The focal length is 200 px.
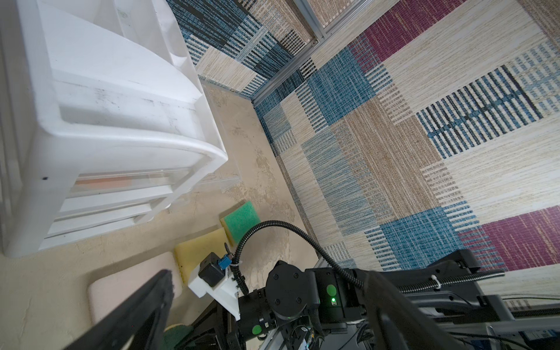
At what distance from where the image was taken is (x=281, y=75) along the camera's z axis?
34.27 inches

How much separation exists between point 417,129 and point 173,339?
808 millimetres

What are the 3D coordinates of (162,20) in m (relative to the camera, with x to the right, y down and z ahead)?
(-0.146, -0.189, 0.264)

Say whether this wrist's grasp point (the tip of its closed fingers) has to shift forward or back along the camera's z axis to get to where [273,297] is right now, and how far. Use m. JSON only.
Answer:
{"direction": "forward", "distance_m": 0.168}

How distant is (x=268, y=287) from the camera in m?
0.268

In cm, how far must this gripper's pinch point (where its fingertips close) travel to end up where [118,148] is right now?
12.7

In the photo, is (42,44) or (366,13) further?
(366,13)

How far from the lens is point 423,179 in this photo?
2.127ft

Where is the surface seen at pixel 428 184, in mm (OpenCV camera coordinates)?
(519, 45, 641)

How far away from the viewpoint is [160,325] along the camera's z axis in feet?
0.279

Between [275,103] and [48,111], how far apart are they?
0.870 metres

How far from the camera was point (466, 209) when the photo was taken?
60.0 centimetres

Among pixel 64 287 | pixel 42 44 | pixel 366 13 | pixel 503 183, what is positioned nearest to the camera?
pixel 42 44

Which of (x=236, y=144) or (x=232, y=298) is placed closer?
(x=232, y=298)

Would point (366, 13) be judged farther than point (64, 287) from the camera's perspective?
Yes

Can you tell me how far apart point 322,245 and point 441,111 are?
2.043 ft

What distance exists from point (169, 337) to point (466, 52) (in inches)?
37.50

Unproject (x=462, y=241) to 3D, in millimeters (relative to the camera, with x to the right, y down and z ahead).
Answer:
(602, 210, 612)

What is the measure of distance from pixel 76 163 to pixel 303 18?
29.31 inches

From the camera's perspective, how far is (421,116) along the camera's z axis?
2.085 ft

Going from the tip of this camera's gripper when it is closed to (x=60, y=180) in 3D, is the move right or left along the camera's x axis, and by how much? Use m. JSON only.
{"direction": "left", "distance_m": 0.142}

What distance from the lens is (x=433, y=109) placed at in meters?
0.619

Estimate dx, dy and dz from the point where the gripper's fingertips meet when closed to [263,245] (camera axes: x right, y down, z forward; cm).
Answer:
(-2.1, 15.2, 46.3)

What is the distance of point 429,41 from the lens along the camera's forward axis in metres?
0.608

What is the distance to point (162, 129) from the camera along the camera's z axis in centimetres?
21.4

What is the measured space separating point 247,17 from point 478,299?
2.503 feet

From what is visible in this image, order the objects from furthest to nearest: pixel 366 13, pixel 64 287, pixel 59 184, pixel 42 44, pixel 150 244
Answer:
pixel 366 13
pixel 150 244
pixel 64 287
pixel 59 184
pixel 42 44
